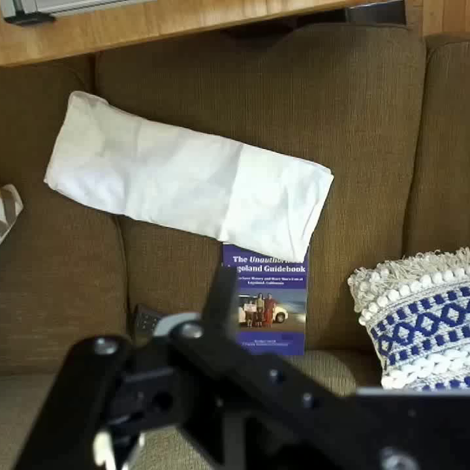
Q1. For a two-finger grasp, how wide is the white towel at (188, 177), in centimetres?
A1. 17.9 centimetres

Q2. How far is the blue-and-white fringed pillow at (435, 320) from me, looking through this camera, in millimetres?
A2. 761 millimetres

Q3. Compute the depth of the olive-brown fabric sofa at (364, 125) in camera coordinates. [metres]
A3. 0.786 metres

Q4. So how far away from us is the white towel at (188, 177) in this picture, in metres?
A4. 0.811 metres

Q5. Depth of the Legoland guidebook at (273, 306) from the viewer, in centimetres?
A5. 89.5 centimetres

